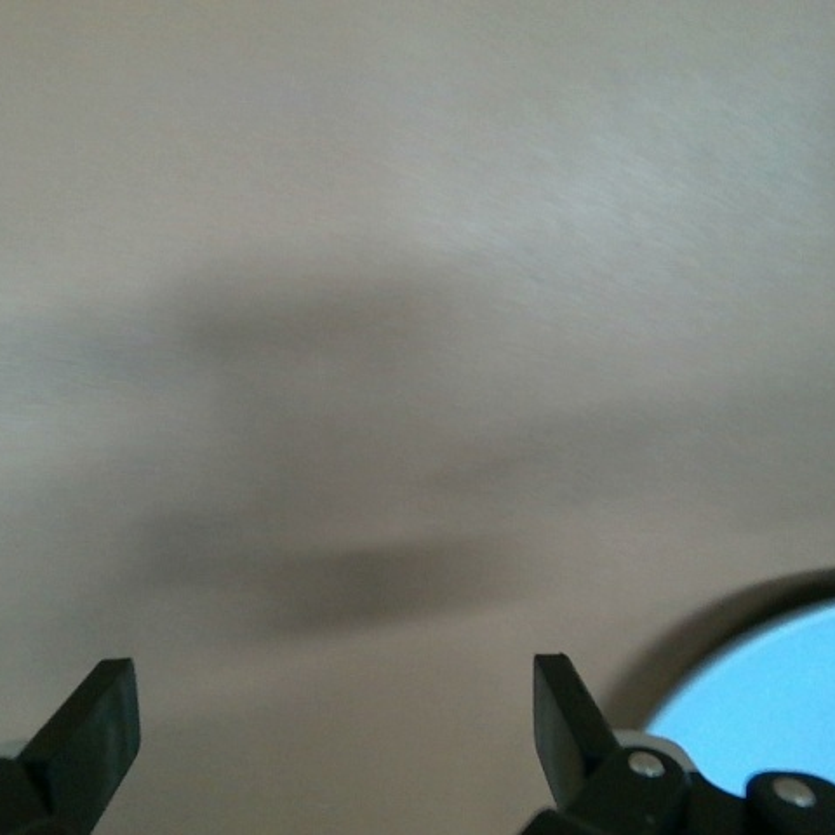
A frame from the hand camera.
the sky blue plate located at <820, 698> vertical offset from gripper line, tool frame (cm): 4.8 down
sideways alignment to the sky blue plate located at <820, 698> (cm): 16.8 right
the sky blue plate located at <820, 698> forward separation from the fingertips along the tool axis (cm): 6.7
